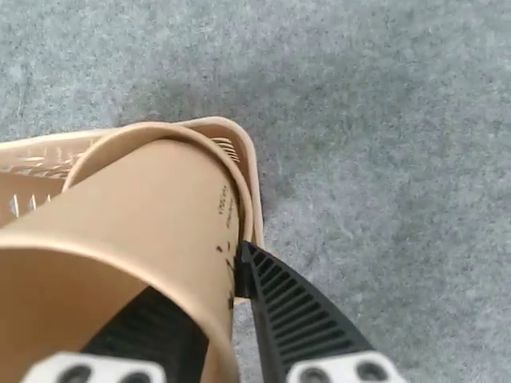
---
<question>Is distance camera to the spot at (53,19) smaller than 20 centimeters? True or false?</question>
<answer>False</answer>
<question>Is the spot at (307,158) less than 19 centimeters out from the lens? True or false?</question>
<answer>False</answer>
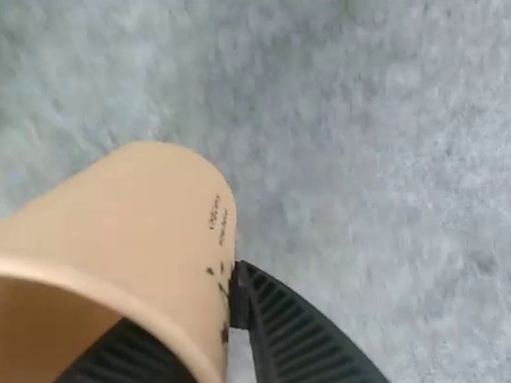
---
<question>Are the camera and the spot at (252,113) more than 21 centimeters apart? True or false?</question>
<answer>True</answer>
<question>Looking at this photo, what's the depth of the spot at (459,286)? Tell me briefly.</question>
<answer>28.9 centimeters from the camera.</answer>
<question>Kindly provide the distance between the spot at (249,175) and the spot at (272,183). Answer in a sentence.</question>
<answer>It comes to 1.6 centimeters.</answer>
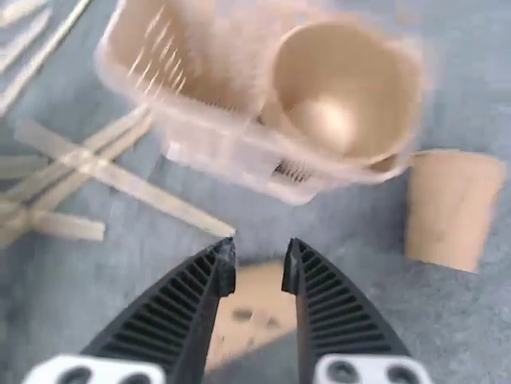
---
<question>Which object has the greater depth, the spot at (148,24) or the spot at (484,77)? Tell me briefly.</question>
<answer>Probably the spot at (484,77).</answer>
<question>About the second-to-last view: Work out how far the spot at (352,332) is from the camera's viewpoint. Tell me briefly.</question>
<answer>About 28.6 centimeters.</answer>
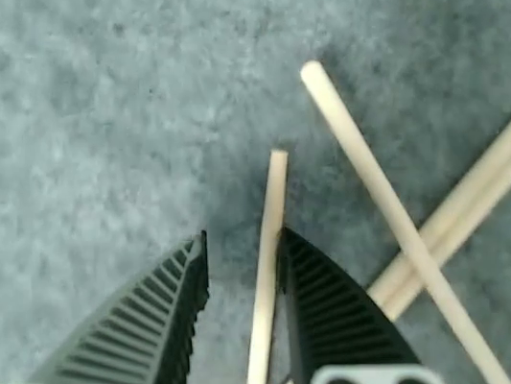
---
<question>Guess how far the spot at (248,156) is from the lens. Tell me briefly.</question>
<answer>Depth: 12.7 centimeters.</answer>
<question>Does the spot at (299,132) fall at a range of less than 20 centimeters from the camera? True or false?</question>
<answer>True</answer>
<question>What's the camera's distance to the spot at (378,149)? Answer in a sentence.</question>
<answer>The camera is 12.4 centimeters from the spot at (378,149).</answer>
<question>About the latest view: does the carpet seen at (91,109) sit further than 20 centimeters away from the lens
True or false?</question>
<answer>False</answer>
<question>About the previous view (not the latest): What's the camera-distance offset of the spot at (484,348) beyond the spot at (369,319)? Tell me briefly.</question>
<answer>Close to 22.2 centimeters.</answer>
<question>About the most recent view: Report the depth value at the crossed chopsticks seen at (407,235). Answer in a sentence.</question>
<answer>The camera is 12.2 centimeters from the crossed chopsticks seen at (407,235).</answer>
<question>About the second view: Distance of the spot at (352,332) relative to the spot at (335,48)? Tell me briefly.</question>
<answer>Roughly 18.5 centimeters in a straight line.</answer>
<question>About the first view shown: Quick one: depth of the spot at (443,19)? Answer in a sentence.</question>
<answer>It's about 29.9 centimeters away.</answer>
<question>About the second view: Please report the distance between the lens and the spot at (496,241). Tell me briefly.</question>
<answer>Estimated at 28.9 centimeters.</answer>
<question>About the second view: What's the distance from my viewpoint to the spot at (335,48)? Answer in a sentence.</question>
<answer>It's about 26.9 centimeters away.</answer>
